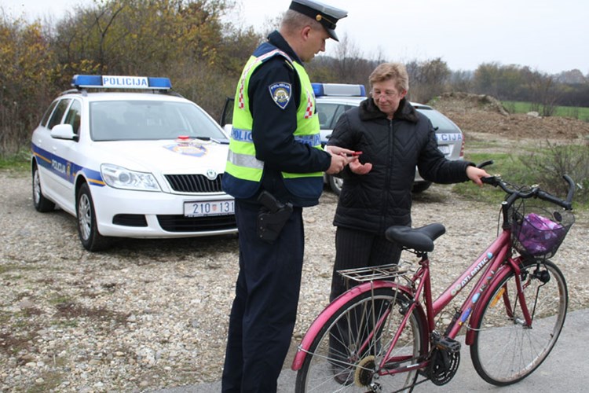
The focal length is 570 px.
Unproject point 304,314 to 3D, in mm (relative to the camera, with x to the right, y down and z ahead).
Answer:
(76, 921, 4406)

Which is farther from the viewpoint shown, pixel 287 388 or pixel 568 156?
pixel 568 156

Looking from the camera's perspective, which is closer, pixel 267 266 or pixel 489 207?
pixel 267 266

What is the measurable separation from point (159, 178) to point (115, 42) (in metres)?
11.1

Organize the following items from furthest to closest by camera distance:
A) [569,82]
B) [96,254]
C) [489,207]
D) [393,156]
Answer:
[569,82], [489,207], [96,254], [393,156]

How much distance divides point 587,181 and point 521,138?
14.1 metres

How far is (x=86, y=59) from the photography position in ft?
48.5

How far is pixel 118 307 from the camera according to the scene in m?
4.34

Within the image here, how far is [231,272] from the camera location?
5.25 metres

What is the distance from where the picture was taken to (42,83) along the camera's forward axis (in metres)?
13.1

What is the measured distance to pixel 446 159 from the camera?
11.0 ft

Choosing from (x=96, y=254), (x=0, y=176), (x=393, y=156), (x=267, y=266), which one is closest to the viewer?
(x=267, y=266)

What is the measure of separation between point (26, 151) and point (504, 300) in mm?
11829

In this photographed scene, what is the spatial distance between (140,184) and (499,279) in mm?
3525

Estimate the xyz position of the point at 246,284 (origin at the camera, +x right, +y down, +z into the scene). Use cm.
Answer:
(-24, 44, 283)

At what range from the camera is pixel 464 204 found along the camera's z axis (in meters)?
9.08

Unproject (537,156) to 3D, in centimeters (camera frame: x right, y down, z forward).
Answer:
(436, -71, 1015)

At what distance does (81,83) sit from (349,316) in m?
5.49

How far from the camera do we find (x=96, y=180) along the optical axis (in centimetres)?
553

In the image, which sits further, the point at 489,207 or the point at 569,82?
the point at 569,82

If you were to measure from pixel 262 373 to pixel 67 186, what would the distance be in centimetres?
447

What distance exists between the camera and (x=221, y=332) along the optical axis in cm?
403

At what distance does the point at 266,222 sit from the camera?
2480 millimetres
